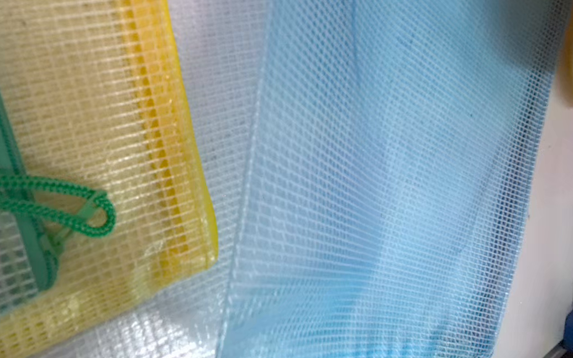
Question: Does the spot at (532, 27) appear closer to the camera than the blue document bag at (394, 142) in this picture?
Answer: no

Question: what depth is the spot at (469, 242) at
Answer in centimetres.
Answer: 24 centimetres

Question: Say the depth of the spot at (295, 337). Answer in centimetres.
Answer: 16 centimetres

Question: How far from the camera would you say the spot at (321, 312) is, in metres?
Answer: 0.17 metres

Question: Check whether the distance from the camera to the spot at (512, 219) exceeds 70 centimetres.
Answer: no

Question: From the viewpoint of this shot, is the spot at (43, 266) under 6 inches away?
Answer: yes

